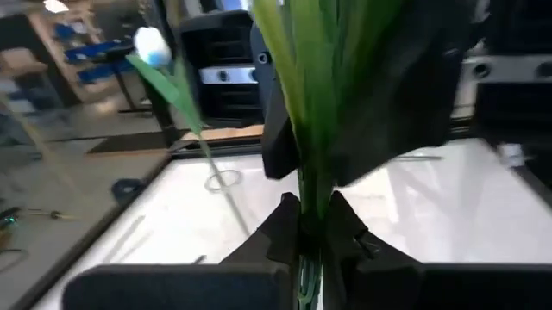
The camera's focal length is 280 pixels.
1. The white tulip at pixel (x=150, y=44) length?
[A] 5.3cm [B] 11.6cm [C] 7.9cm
A
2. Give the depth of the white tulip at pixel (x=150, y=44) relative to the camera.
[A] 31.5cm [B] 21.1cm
A
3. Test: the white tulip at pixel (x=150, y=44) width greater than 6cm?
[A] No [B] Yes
A
